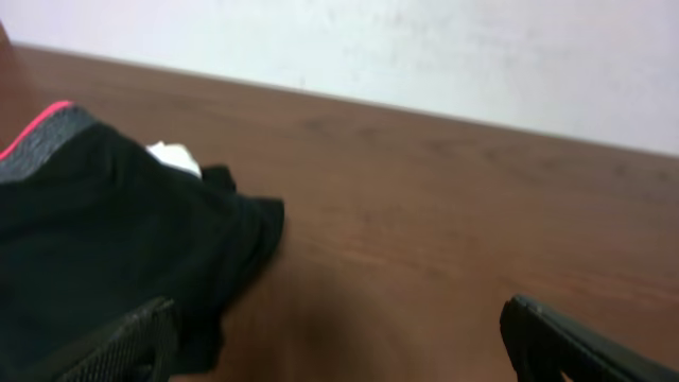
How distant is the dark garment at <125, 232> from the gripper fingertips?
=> 20.4 cm
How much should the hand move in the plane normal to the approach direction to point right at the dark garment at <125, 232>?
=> 14.8 cm left / 5.7 cm down
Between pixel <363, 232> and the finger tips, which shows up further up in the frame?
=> pixel <363, 232>
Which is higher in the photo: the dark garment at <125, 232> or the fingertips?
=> the dark garment at <125, 232>
